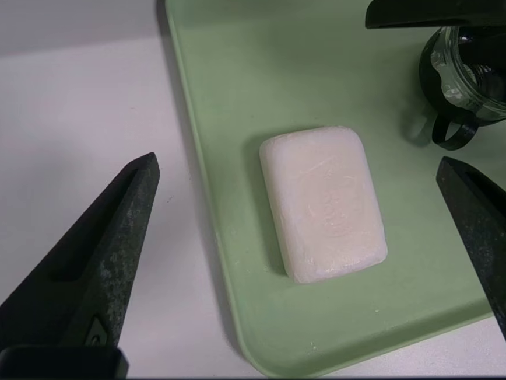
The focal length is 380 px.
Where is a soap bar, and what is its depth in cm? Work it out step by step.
Pixel: (313, 159)
Edge pixels: (306, 130), (340, 275)
Apparent span = √((340 − 306)² + (275 − 130)²) = 149 px
True span ≈ 8.5 cm
Depth = focal length × true span / apparent span = 380 × 8.5 / 149 = 21.7 cm
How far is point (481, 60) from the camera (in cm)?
21.6
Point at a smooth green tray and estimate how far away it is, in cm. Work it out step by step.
Pixel: (287, 69)
Edge pixels: (203, 178), (427, 140)
Apparent span = √((427 − 203)² + (178 − 140)²) = 227 px
True span ≈ 15.7 cm
Depth = focal length × true span / apparent span = 380 × 15.7 / 227 = 26.3 cm
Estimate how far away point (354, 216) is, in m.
0.216
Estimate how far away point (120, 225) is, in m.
0.089
